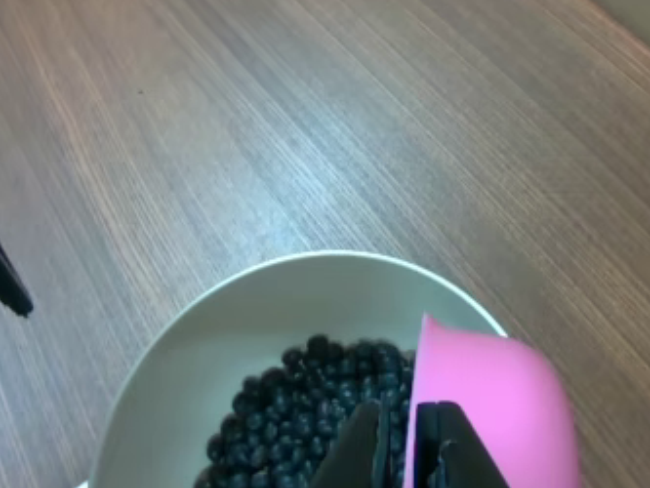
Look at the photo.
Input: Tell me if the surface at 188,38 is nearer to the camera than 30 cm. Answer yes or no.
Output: no
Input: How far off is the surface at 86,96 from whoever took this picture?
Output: 47.2 cm
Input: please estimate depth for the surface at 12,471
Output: 35.8 cm
